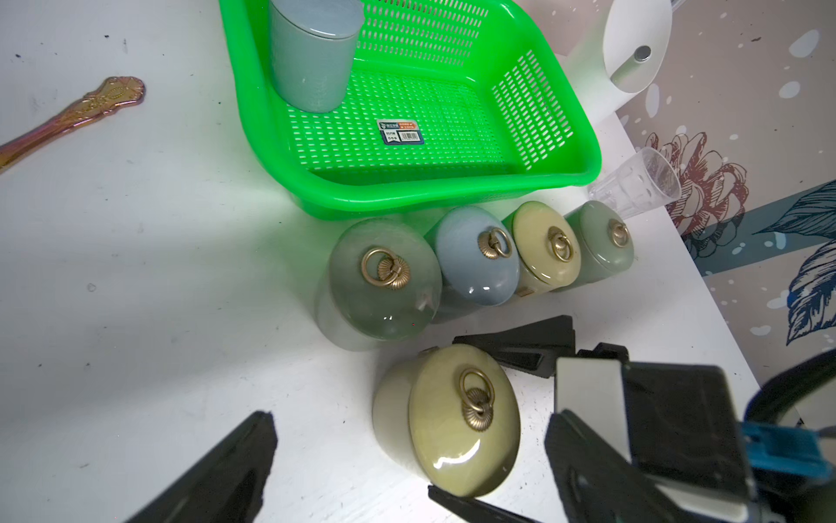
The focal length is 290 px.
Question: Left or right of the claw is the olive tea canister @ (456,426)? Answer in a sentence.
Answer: Relative to the gripper, the olive tea canister @ (456,426) is on the right.

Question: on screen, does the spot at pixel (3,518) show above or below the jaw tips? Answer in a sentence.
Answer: In the camera image, the spot at pixel (3,518) is below the jaw tips.

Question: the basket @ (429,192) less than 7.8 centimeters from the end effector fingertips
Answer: No

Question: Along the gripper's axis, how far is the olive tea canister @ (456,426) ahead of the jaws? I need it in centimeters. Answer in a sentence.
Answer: Ignoring sideways offset, the olive tea canister @ (456,426) is ahead of the fingertips along the tool axis by 4.6 centimeters.

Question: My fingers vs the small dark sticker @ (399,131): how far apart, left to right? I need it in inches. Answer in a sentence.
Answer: Taken left-right from the claw, the small dark sticker @ (399,131) is located 0.6 inches to the left.

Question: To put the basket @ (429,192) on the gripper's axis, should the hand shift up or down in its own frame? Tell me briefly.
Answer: Shift up.

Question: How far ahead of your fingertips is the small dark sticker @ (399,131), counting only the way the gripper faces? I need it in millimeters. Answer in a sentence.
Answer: The forward distance from the fingertips along the gripper's axis to the small dark sticker @ (399,131) is 316 millimeters.

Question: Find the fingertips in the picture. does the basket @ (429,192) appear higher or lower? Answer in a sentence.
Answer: In the picture, the basket @ (429,192) appears higher than the fingertips.

